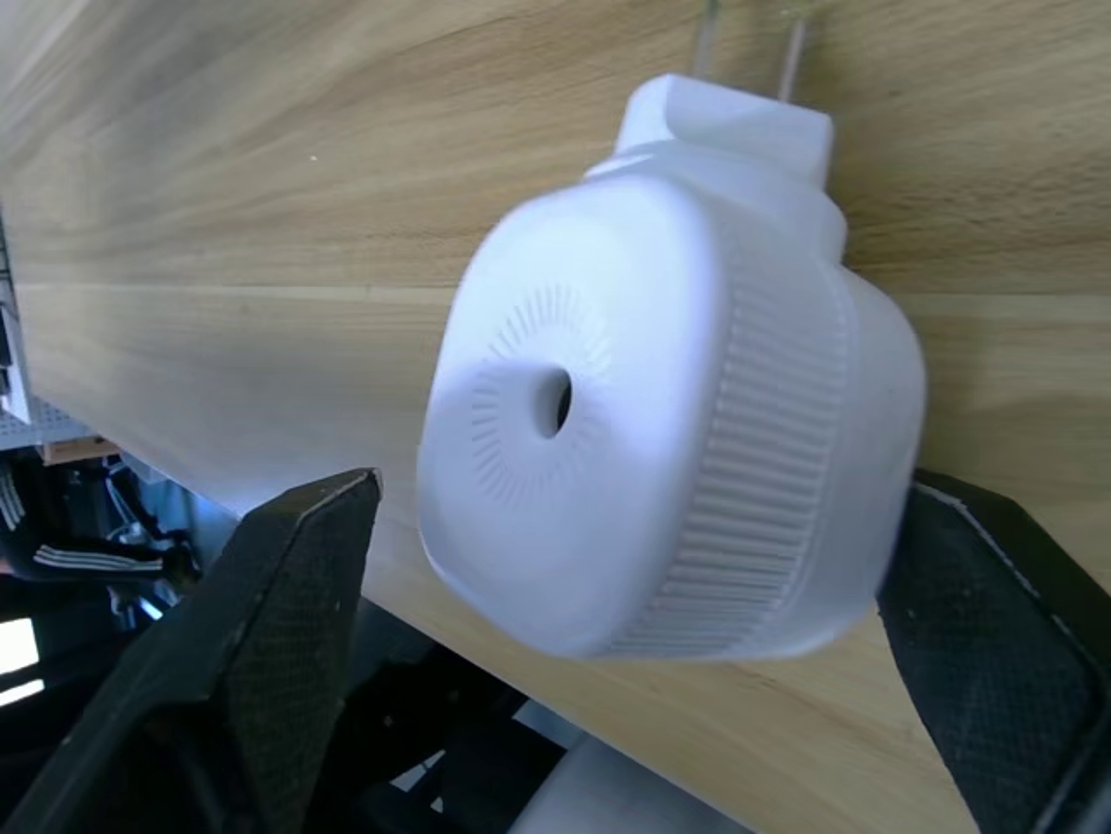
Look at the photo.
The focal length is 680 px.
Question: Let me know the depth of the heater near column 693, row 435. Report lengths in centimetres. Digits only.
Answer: 7.1

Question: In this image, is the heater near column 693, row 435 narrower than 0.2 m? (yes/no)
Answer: Yes.

